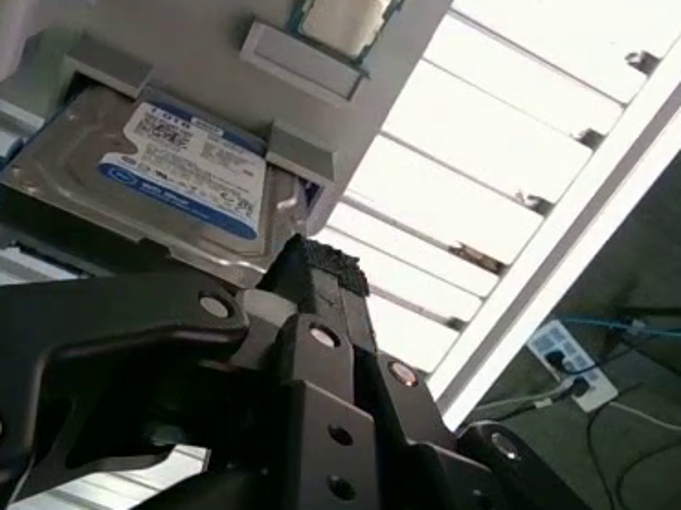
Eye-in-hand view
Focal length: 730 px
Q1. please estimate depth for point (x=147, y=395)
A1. 10.1 cm.

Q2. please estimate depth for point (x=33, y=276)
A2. 39.5 cm.

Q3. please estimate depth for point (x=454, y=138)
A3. 37.3 cm.

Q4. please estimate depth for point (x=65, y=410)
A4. 9.0 cm.

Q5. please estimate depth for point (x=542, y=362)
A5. 144.2 cm.

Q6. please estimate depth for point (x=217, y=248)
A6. 23.6 cm.

